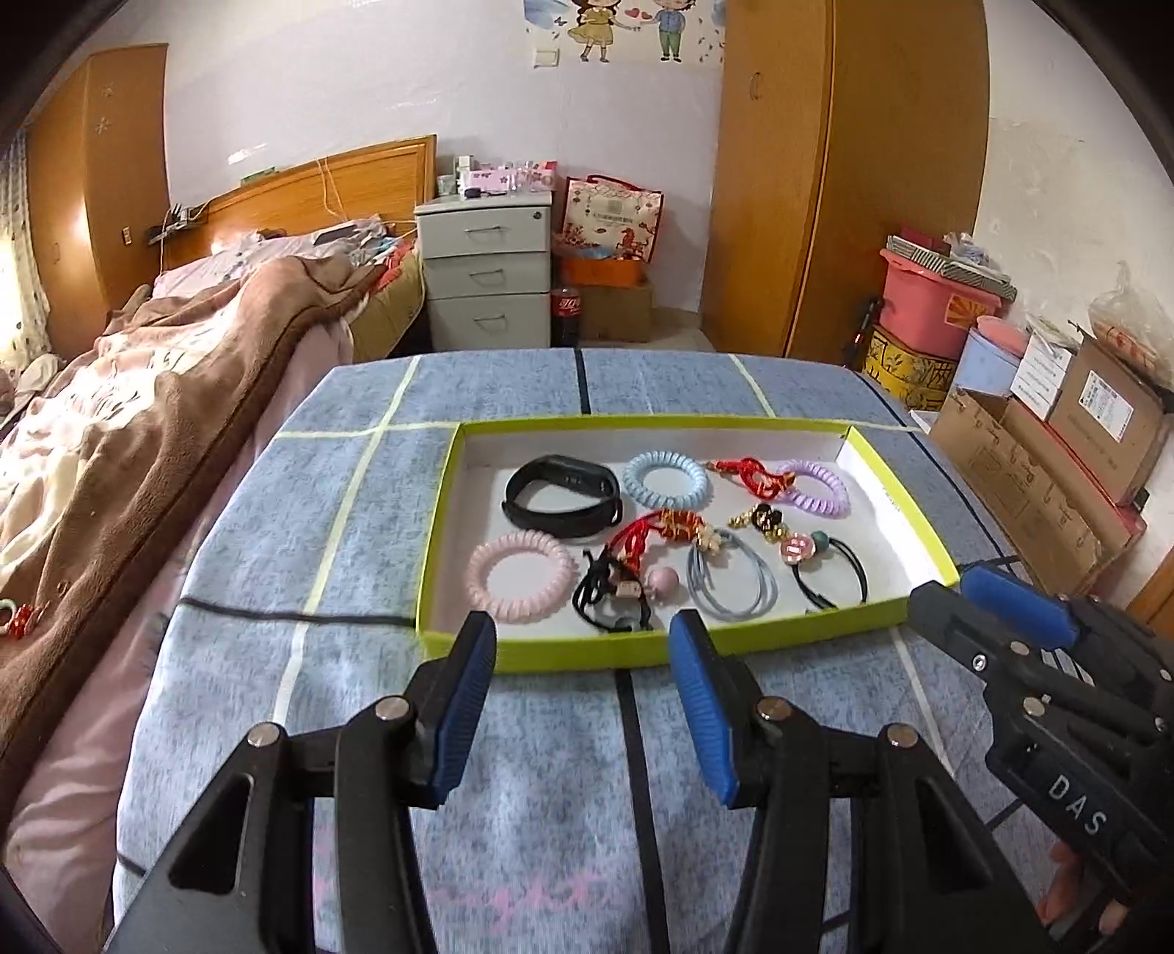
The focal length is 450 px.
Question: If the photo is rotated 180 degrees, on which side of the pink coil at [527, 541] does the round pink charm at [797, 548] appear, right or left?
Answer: left

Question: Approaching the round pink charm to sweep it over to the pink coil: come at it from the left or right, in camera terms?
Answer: right

